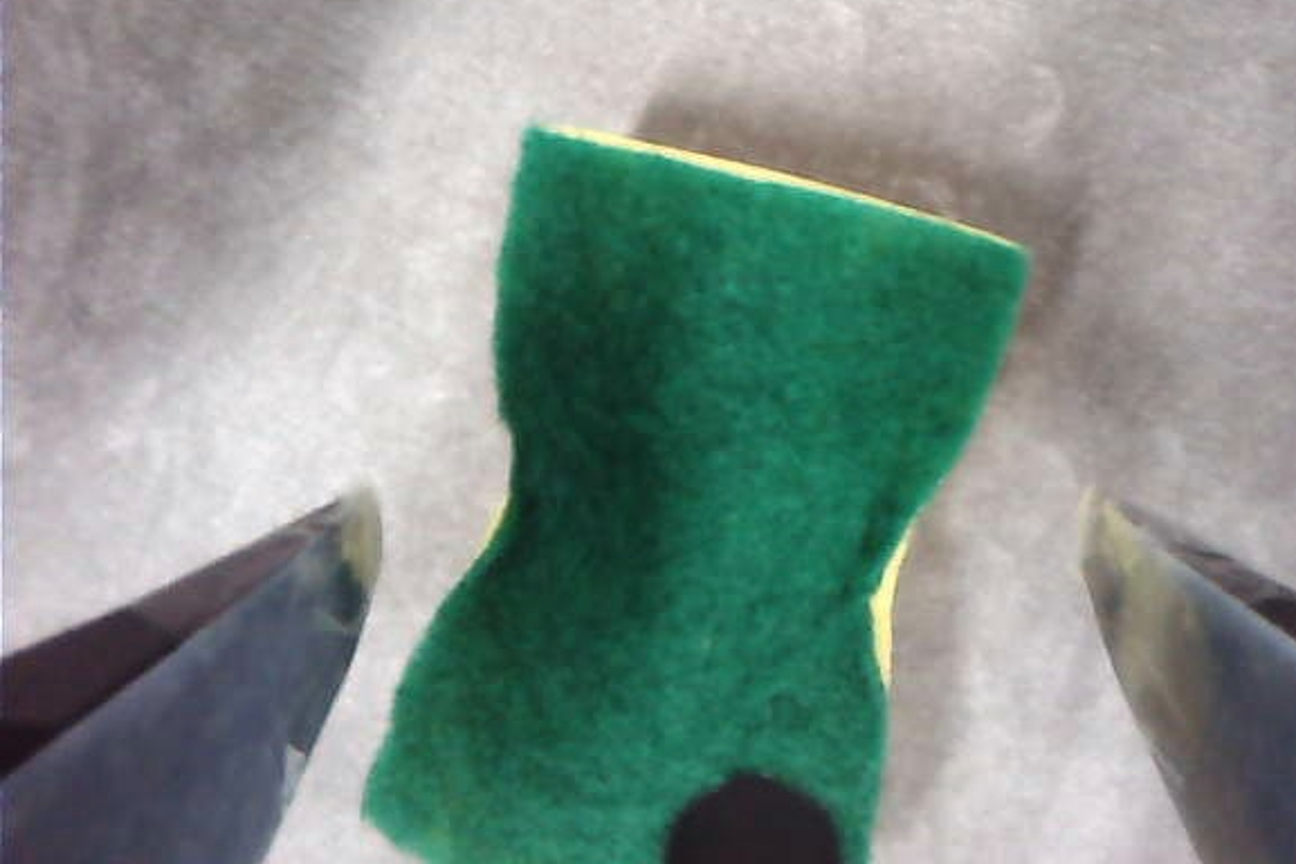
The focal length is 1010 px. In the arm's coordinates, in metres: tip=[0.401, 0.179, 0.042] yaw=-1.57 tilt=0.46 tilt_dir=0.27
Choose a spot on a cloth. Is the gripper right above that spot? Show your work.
Cloth: at (699, 530)
Spot straight below the gripper: (735, 517)
Error right in the image ≈ -0.003 m
Error up in the image ≈ -0.001 m
Image right, in the arm's axes = (cos(yaw), sin(yaw)) = (cos(-1.57), sin(-1.57)) = (0.001, -1.000)
Image up, in the arm's axes = (-sin(yaw), cos(yaw)) = (1.000, 0.001)
Move = error right · image right + error up · image up = -0.003 · (0.001, -1.000) + (-0.001) · (1.000, 0.001) = (-0.001, 0.003) m
New position = tip + move = (0.401, 0.179) + (-0.001, 0.003) = (0.400, 0.182) m
Distance to move = √((-0.001)² + 0.003²) = 0.003 m
Lined up (within 0.02 m)? 0.003 < 0.02, so yes
